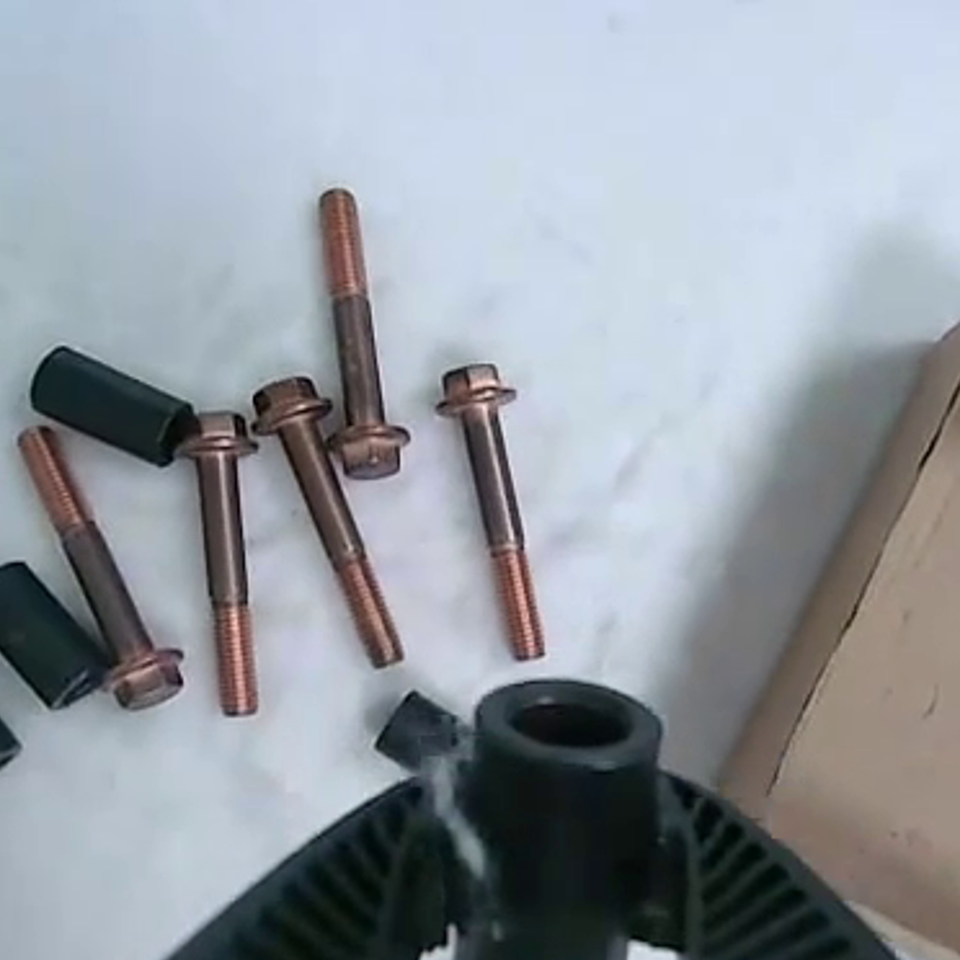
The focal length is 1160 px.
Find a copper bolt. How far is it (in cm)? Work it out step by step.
Pixel: (143, 677)
Edge pixels: (18, 448), (161, 700)
Span in pixels = √((161 − 18)² + (700 − 448)²) = 290 px
True span ≈ 7.1 cm
Distance = focal length × true span / span in pixels = 1160 × 7.1 / 290 = 28.4 cm
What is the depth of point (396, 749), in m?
0.284
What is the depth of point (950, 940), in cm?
29.7
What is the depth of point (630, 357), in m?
0.302
